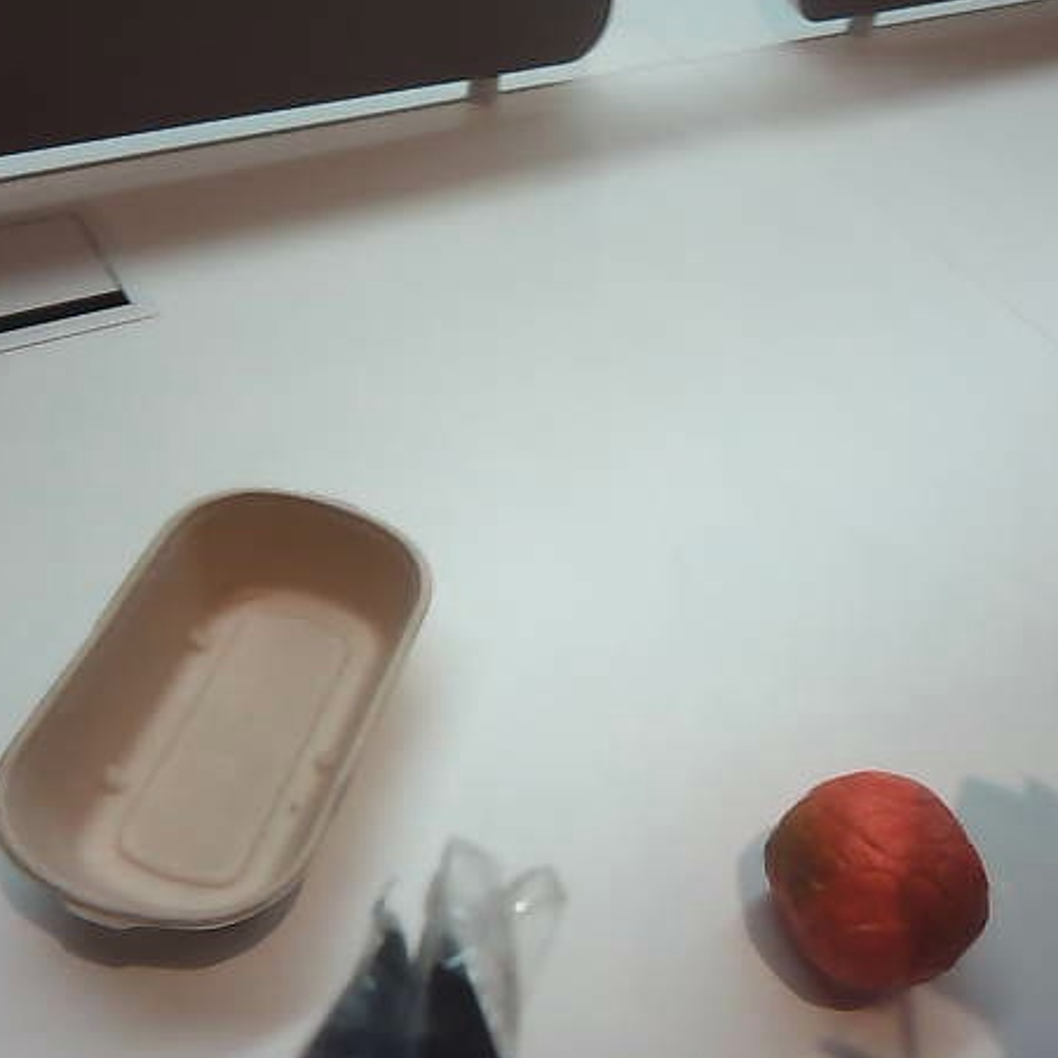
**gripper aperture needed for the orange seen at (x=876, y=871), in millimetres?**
around 72 mm

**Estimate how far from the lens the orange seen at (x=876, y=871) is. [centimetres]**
around 36.1 cm

